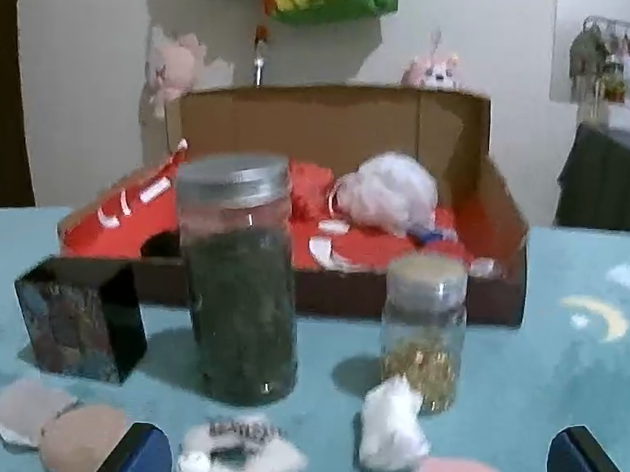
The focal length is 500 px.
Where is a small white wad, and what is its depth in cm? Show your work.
Location: (391, 425)
Edge pixels: (359, 428), (419, 422)
Size in pixels = √((419 - 359)² + (428 - 422)²) = 60 px
Actual size ≈ 2.8 cm
Depth = focal length × actual size / size in pixels = 500 × 2.8 / 60 = 23.3 cm
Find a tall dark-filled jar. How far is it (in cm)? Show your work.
Location: (243, 286)
Edge pixels: (187, 282), (294, 277)
Size in pixels = √((294 - 187)² + (282 - 277)²) = 107 px
Actual size ≈ 5.3 cm
Depth = focal length × actual size / size in pixels = 500 × 5.3 / 107 = 24.8 cm
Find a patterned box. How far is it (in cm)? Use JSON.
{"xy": [80, 323], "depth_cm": 25.4}
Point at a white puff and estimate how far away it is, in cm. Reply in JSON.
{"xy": [389, 196], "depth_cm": 47.0}
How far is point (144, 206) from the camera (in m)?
0.467
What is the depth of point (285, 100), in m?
0.524
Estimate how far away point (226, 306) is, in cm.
23.3
